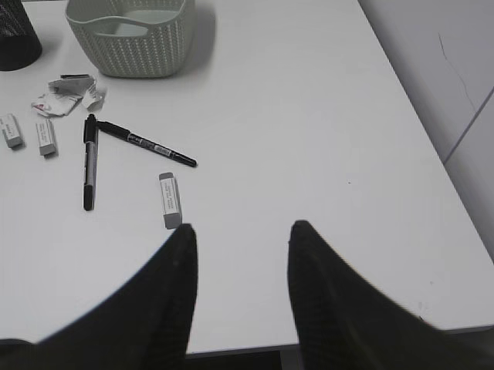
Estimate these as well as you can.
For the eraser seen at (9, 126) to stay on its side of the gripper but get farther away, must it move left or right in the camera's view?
left
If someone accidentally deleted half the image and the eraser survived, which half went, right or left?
right
